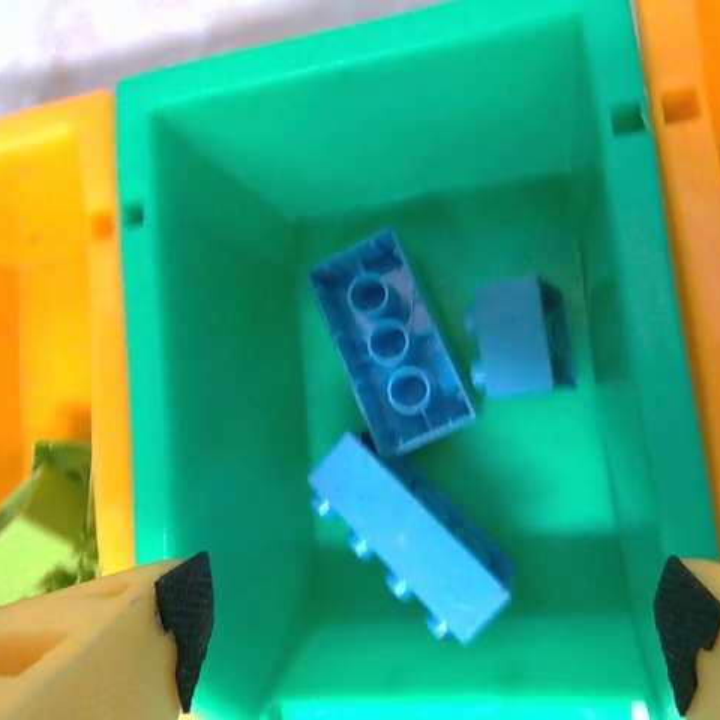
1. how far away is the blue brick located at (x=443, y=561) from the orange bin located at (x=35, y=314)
19.1 centimeters.
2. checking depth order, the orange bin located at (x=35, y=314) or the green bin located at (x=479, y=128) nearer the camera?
The green bin.
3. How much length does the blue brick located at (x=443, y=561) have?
6.3 centimeters.
